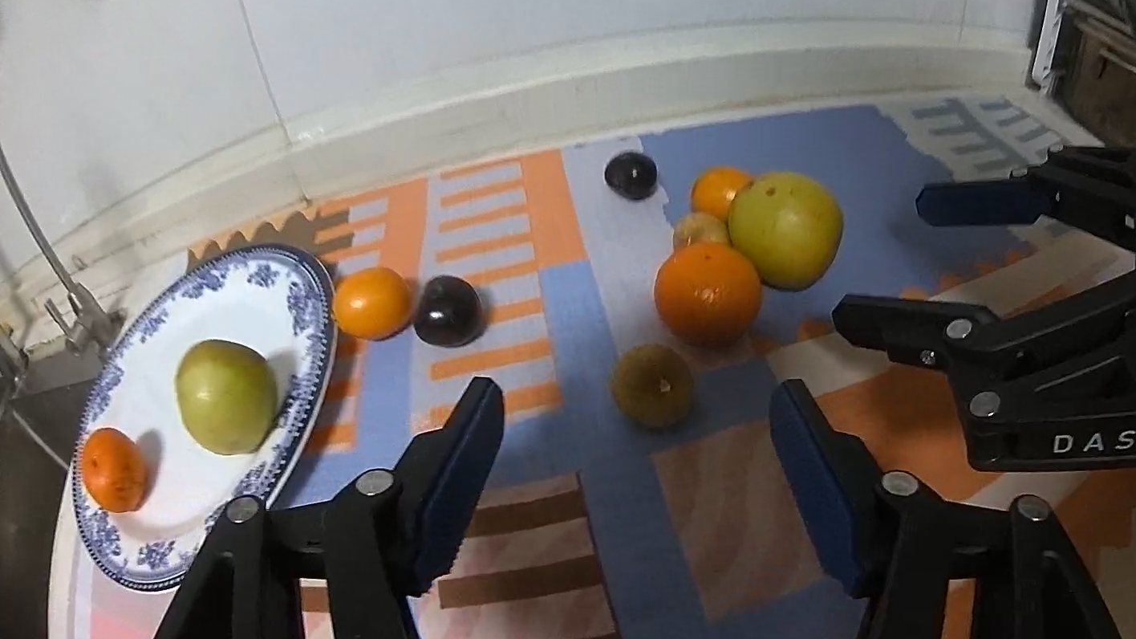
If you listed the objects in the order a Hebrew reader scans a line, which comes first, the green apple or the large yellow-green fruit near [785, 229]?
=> The large yellow-green fruit
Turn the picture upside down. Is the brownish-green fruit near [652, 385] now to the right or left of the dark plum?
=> Left
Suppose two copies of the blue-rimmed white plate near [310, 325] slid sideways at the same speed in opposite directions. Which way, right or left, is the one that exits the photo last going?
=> Right
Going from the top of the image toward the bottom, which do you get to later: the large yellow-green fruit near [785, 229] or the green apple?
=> The green apple
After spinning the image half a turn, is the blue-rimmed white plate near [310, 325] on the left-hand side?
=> No
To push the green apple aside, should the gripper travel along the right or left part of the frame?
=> Left
